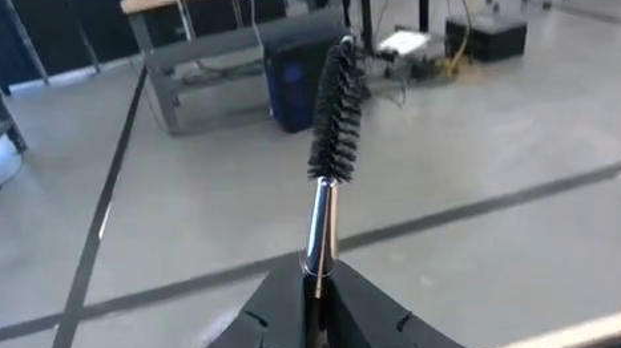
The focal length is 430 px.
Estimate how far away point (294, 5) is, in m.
2.634
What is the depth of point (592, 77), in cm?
235.6
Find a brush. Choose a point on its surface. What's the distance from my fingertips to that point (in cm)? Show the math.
Where the fingertips would meet: pixel (318, 278), depth ≈ 11.0 cm
Brush: pixel (338, 98), depth ≈ 10.3 cm
Forward = object depth − fingertip depth = 10.3 − 11.0 = -0.7 cm
Right of the fingertips ≈ 0.4 cm
Down from the fingertips ≈ -4.4 cm
Total distance = √(forward² + right² + down²) = √((-0.7)² + 0.4² + (-4.4)²) = 4.5 cm
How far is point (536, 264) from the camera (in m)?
1.376
